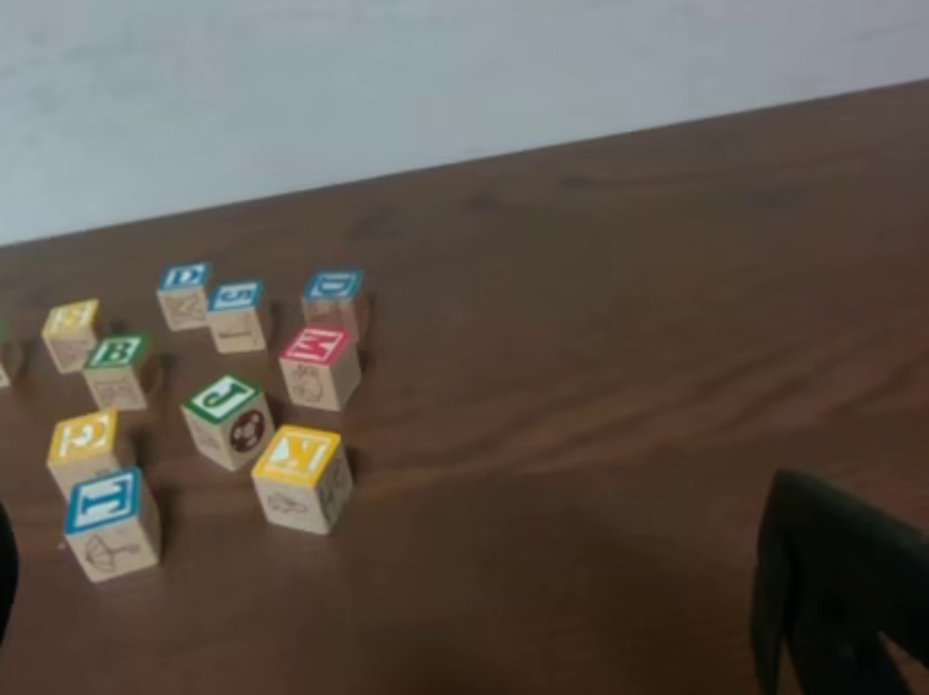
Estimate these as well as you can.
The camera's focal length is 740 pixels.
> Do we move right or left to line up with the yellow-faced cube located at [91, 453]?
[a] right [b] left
b
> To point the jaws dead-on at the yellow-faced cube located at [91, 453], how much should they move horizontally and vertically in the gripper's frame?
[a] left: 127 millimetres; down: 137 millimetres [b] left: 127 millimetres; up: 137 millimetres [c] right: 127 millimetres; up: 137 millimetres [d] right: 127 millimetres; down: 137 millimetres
a
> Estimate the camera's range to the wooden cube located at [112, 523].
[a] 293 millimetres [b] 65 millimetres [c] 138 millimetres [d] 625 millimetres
a
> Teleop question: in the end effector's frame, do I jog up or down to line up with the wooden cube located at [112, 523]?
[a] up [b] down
b
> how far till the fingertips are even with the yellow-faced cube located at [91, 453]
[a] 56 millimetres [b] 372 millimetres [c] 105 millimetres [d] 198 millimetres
d
